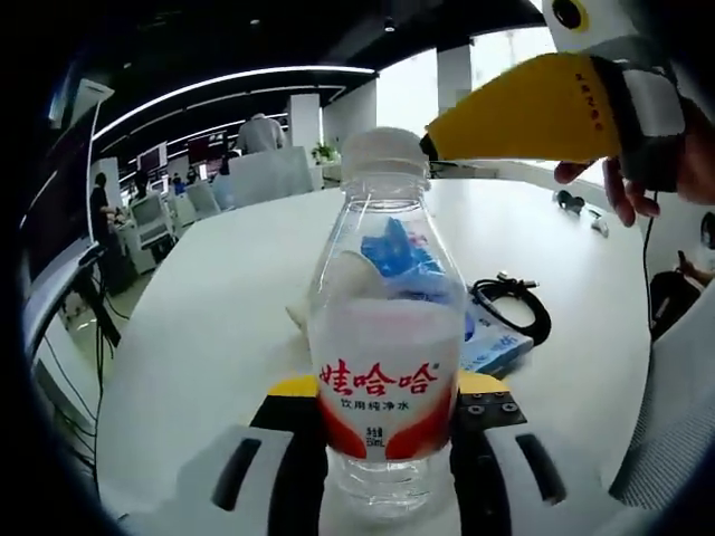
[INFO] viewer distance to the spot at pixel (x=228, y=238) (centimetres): 51.8
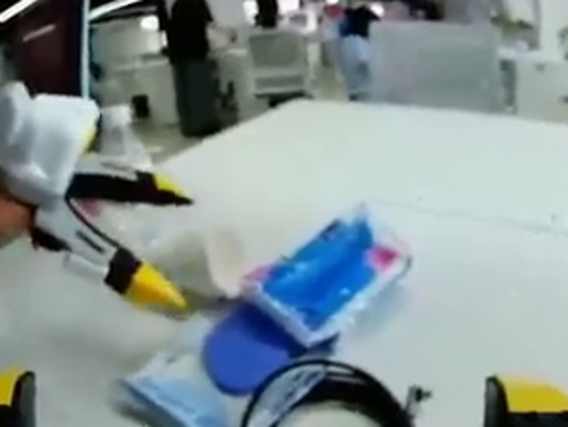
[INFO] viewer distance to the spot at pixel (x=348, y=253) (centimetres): 35.7
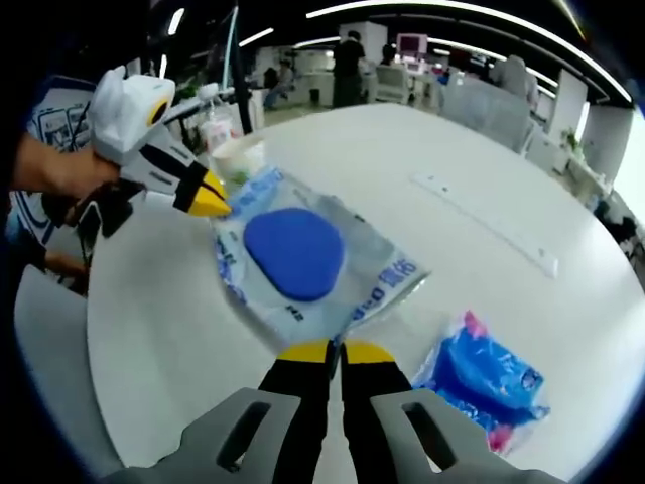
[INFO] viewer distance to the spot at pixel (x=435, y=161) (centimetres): 37.4
